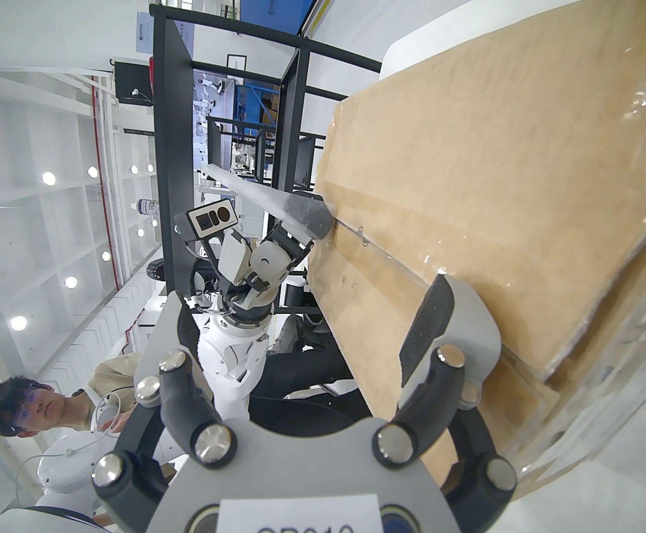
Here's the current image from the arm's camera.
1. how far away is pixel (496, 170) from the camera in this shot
8.6 cm.
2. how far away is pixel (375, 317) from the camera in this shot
17.4 cm.
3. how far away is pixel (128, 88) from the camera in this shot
285.7 cm.
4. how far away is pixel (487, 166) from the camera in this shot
9.0 cm.
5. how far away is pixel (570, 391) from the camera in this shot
6.7 cm.
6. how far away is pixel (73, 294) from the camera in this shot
407.8 cm.
